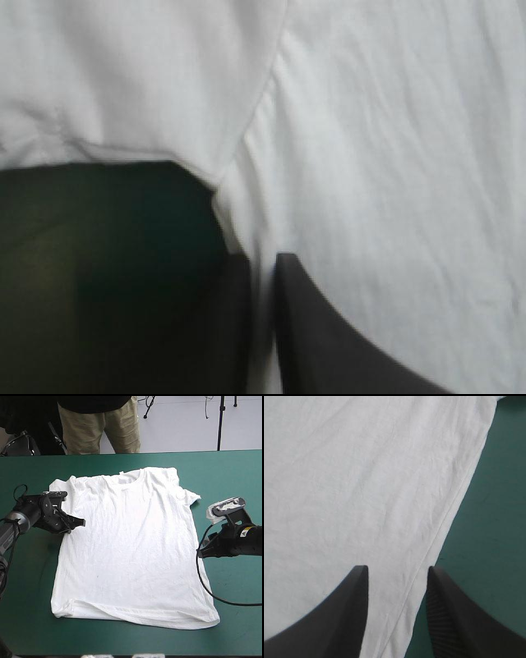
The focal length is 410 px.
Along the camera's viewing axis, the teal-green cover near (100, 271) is 11.8 cm out.
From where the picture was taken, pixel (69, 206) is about 11.6 cm away.
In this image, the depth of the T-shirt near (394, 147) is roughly 12.8 cm.
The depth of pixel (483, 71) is 12.8 cm.
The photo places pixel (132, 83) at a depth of 11.7 cm.
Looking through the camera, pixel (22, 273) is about 11.5 cm away.
